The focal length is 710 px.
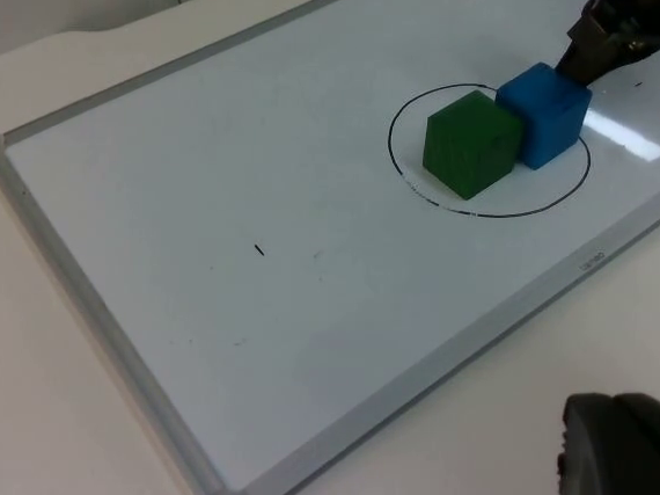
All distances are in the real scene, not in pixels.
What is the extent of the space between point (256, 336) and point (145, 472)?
10.5 centimetres

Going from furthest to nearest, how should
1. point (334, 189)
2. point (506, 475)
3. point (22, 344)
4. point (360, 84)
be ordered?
point (360, 84), point (334, 189), point (22, 344), point (506, 475)

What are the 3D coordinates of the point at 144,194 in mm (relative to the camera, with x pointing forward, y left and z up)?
(545, 142, 41)

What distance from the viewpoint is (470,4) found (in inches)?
27.72

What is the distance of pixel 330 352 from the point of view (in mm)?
445

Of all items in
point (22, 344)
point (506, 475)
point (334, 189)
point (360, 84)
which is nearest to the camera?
point (506, 475)

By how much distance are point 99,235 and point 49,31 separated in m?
0.29

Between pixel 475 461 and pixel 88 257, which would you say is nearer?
pixel 475 461

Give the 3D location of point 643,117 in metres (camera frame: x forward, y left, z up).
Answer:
(0.582, -0.255, 0.105)

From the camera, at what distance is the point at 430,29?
677 mm

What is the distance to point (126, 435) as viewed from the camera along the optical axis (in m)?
0.41

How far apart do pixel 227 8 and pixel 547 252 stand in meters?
0.42

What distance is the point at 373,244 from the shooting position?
50.3 cm

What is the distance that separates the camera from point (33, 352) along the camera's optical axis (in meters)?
0.46

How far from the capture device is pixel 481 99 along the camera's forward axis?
0.53 meters

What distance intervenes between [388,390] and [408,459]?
0.144ft

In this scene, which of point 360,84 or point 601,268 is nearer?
point 601,268

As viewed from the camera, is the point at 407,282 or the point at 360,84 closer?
the point at 407,282

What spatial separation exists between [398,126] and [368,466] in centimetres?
29.2

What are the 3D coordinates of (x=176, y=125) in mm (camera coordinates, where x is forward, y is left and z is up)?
(596, 128, 102)

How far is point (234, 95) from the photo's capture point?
24.42 inches

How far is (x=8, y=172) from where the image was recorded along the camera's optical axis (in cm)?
56.7

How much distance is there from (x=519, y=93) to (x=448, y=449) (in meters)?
0.27
